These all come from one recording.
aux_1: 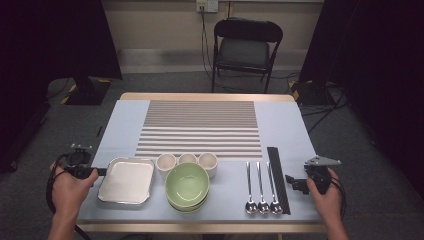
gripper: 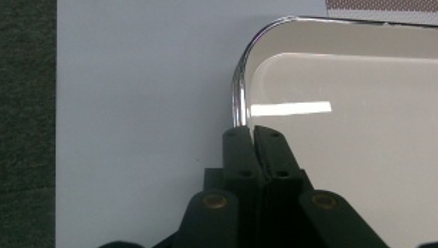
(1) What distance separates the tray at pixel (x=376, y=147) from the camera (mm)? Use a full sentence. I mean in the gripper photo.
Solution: The z-distance from the camera to the tray at pixel (x=376, y=147) is 152 millimetres.
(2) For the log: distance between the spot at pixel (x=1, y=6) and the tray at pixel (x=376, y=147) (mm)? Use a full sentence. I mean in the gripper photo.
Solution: The actual distance between the spot at pixel (x=1, y=6) and the tray at pixel (x=376, y=147) is close to 958 millimetres.
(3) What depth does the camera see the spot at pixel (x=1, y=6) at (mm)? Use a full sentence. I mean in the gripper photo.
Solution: The distance between the lens and the spot at pixel (x=1, y=6) is 799 millimetres.
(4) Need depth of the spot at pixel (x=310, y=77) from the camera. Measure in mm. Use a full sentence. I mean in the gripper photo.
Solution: The distance between the lens and the spot at pixel (x=310, y=77) is 155 millimetres.
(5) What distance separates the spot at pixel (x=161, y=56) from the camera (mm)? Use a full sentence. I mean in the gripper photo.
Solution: Judging by eye, the spot at pixel (x=161, y=56) is 151 millimetres from the camera.
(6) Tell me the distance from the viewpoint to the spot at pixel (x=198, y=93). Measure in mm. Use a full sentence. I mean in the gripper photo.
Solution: The estimated depth of the spot at pixel (x=198, y=93) from the camera is 150 millimetres.
